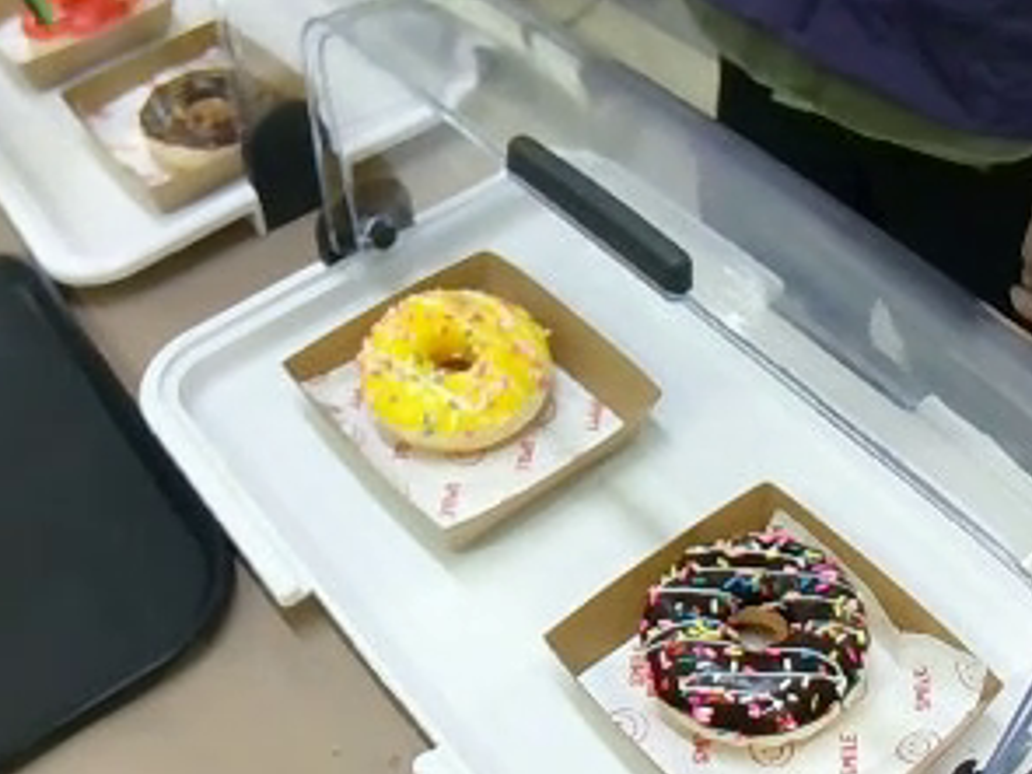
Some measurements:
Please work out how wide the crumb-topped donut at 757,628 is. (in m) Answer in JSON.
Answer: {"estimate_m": 0.091}
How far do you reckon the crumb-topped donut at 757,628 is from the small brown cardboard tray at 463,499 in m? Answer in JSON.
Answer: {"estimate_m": 0.159}
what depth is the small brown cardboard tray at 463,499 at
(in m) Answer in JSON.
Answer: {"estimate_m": 0.586}
